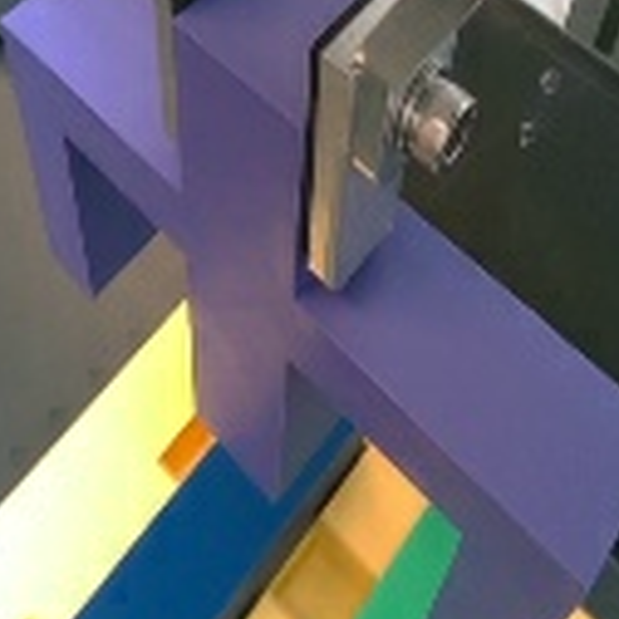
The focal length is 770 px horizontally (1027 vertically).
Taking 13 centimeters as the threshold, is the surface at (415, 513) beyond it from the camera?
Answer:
Yes.
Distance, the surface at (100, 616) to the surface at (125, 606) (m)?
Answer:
0.009 meters.
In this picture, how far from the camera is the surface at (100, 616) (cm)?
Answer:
26.3 centimeters.
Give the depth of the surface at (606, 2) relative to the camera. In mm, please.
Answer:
422 millimeters.
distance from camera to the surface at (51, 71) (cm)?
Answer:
17.8 centimeters.
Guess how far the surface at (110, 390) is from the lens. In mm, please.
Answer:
332 millimeters.
